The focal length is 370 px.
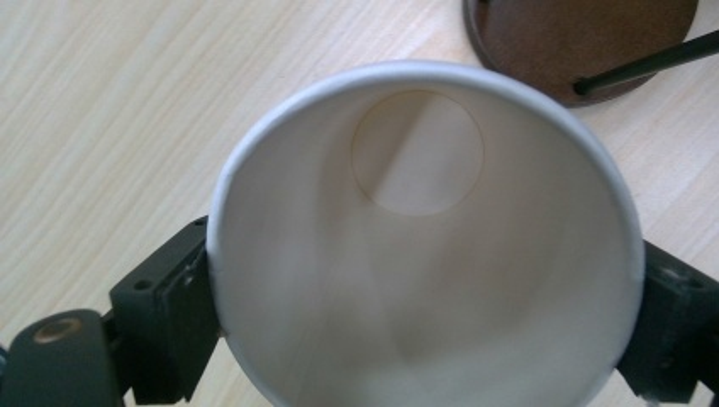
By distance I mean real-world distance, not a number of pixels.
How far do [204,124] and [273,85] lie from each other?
0.04 m

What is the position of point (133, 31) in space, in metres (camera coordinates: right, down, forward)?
(-0.121, -0.092, 0.194)

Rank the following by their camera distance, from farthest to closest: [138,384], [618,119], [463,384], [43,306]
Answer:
[43,306] → [618,119] → [463,384] → [138,384]

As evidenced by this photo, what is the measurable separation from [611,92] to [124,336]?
0.695 ft

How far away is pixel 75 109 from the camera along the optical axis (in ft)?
0.65

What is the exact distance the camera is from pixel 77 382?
0.05 meters

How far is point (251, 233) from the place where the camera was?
0.08 m

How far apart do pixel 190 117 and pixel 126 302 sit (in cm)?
15.9

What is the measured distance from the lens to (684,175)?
187 millimetres

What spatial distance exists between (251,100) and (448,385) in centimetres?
16.4

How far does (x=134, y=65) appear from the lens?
0.641ft

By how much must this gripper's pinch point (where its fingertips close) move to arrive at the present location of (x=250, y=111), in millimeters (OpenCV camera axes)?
(-68, -57, 82)

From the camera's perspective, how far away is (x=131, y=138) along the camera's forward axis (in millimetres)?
199

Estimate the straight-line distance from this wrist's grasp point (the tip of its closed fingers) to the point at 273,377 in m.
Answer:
0.05

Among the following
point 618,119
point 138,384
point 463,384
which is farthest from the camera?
point 618,119

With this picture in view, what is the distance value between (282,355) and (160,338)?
0.102 feet

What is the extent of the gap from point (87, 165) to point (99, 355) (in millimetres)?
190

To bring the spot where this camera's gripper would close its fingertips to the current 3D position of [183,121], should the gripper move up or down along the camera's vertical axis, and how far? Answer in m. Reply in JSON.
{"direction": "up", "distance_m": 0.052}

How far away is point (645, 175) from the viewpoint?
188mm

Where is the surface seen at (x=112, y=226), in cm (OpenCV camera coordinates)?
(-13.7, 1.3, 20.3)

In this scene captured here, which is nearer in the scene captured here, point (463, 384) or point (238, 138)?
point (463, 384)

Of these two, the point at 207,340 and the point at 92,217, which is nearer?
the point at 207,340

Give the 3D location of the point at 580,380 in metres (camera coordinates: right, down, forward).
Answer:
(0.044, 0.036, 0.073)

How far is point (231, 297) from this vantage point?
0.256ft

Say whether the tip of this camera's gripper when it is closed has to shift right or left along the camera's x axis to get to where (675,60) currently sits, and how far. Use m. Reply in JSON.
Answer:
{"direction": "right", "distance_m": 0.093}

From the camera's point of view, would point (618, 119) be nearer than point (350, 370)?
No

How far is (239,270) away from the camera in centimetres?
8.1
